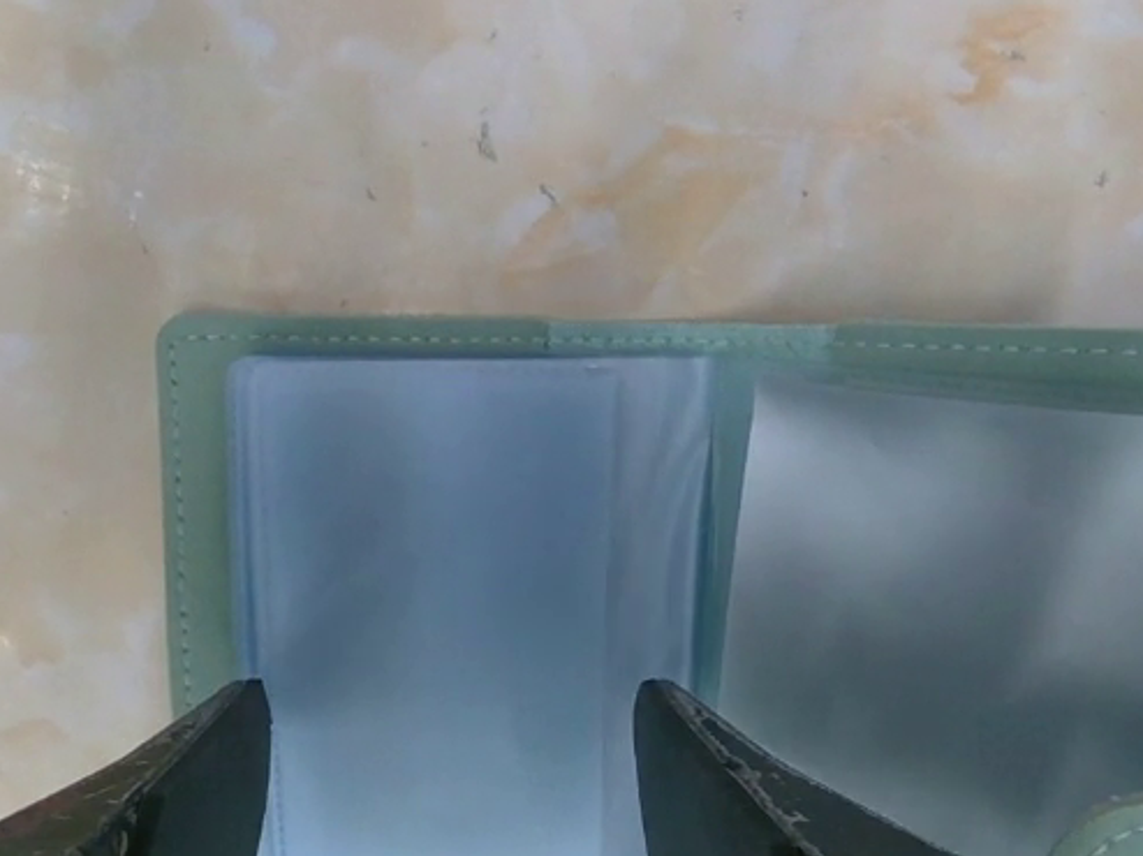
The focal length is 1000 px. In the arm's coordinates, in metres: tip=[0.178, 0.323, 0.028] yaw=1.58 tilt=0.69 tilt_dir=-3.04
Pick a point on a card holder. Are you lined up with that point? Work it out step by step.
Card holder: at (977, 544)
Spot straight below the gripper: (455, 684)
Gap right in the image ≈ 0.072 m
Gap up in the image ≈ 0.025 m
Image right, in the arm's axes = (cos(yaw), sin(yaw)) = (cos(1.58), sin(1.58)) = (-0.009, 1.000)
Image up, in the arm's axes = (-sin(yaw), cos(yaw)) = (-1.000, -0.009)
Move = gap right * image right + gap up * image up = 0.072 * (-0.009, 1.000) + 0.025 * (-1.000, -0.009) = (-0.026, 0.072) m
Goal = tip + move = (0.178, 0.323) + (-0.026, 0.072) = (0.152, 0.395) m
Distance to move = sqrt((-0.026)^2 + 0.072^2) = 0.077 m
Lined up (within 0.02 m)? 0.077 >= 0.02, so no
